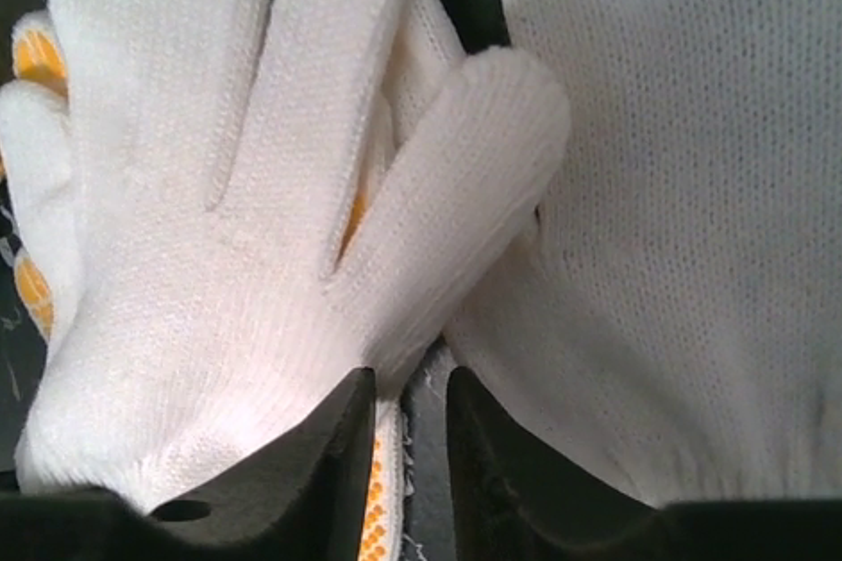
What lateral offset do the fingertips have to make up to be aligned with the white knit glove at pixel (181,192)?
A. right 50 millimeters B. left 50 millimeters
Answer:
B
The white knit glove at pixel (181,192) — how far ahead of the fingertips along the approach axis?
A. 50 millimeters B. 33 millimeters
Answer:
B
